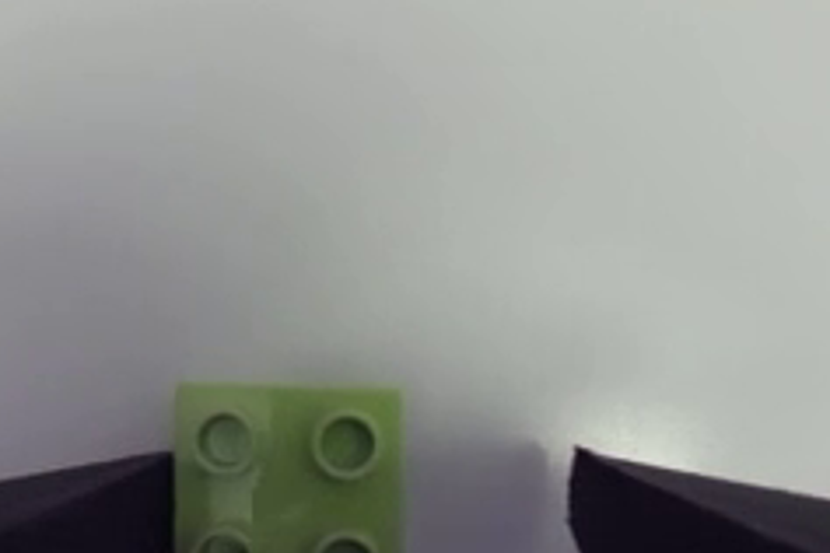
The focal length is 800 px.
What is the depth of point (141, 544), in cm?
9.7
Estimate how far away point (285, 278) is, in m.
0.13
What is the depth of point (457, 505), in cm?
12.0
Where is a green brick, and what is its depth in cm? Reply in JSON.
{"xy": [285, 449], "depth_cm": 10.4}
